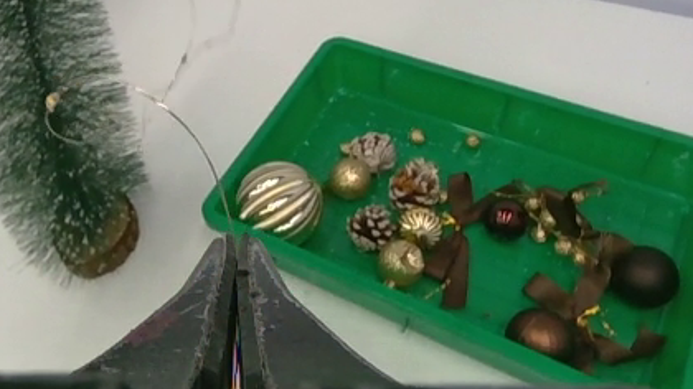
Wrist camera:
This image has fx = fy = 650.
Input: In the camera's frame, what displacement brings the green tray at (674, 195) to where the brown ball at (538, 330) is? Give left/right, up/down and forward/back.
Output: 159 mm left, then 92 mm down, then 93 mm back.
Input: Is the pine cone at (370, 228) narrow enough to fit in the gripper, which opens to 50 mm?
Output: Yes.
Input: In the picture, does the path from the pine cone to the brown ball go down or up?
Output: Down.
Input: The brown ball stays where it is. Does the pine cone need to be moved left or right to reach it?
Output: Right.
